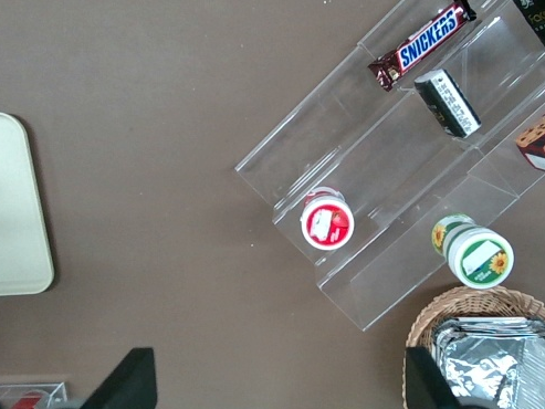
Prompt: Okay, how far behind point x=525, y=151 does point x=444, y=291 sit, in metres? Leave out the unit.
Response: 0.215

Prompt: Next: point x=186, y=394 or point x=368, y=33, which is closer to the camera?
Response: point x=368, y=33

Prompt: What's the additional depth of point x=181, y=297 compared with point x=467, y=124, in metres? Leave out the unit.
Response: 0.251

Prompt: How far back from the lens is point x=64, y=177, in metres? Leave out the unit.
Response: 0.629

